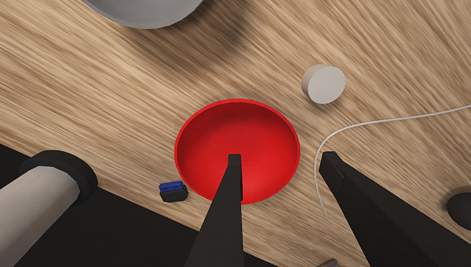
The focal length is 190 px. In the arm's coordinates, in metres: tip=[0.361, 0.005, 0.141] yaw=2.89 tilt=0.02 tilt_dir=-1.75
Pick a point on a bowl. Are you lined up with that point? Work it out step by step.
Bowl: pixel (243, 136)
Going straight down, the gripper lands at: (260, 110)
Offset right in the picture ≈ -0.019 m
Offset up in the picture ≈ -0.041 m
Picture right, in the arm's axes = (cos(yaw), sin(yaw)) = (cos(2.89), sin(2.89)) = (-0.969, 0.249)
Picture up, in the arm's axes = (-sin(yaw), cos(yaw)) = (-0.249, -0.969)
Move = offset right · picture right + offset up · picture up = -0.019 · (-0.969, 0.249) + (-0.041) · (-0.249, -0.969) = (0.029, 0.035) m
Goal = tip + move = (0.361, 0.005) + (0.029, 0.035) = (0.390, 0.040) m
Distance to move = √(0.029² + 0.035²) = 0.045 m
Lined up (within 0.02 m)? 0.045 ≥ 0.02, so no
